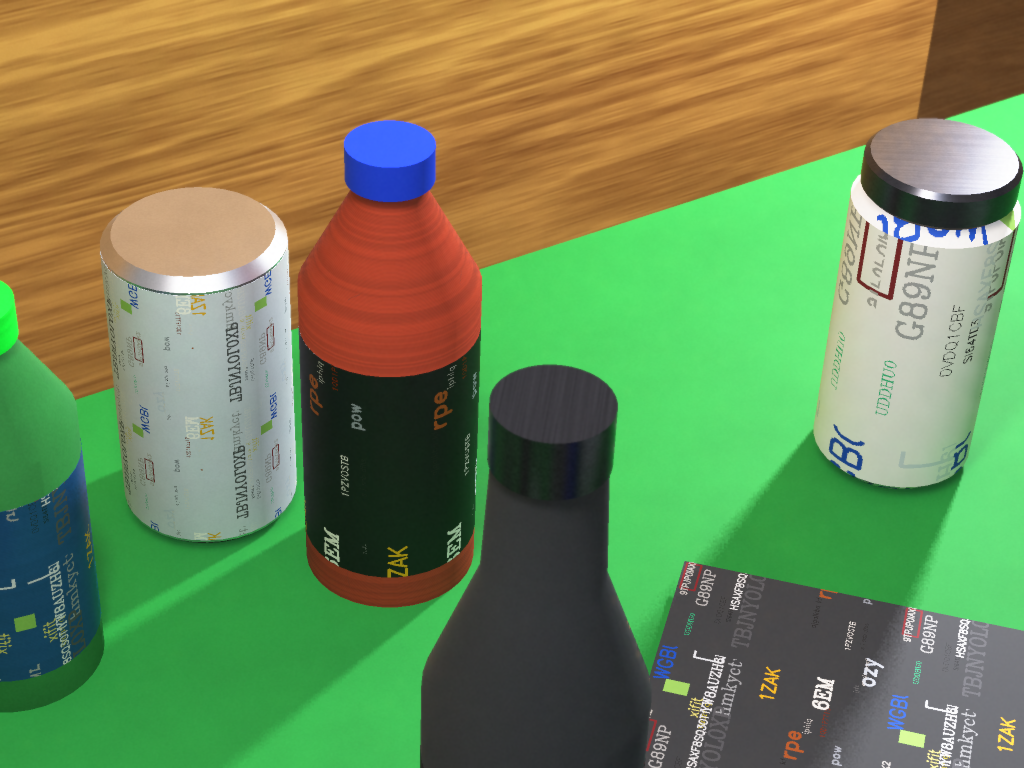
Question: Say the depth of the jar @ (917, 301).
(A) 18.0 cm
(B) 37.0 cm
(C) 75.7 cm
(D) 8.8 cm
Answer: (C)

Question: Distance from the bottle @ (389, 380) to the jar @ (917, 301)?
(A) 66.4 cm
(B) 11.3 cm
(C) 20.4 cm
(D) 36.8 cm
Answer: (C)

Question: How much distance lies between the can @ (201, 362) and the spot at (225, 364), point to point?
Answer: 0.9 cm

Question: What's the range from the camera to the can @ (201, 362)?
(A) 18.9 cm
(B) 141.2 cm
(C) 72.2 cm
(D) 37.0 cm
Answer: (C)

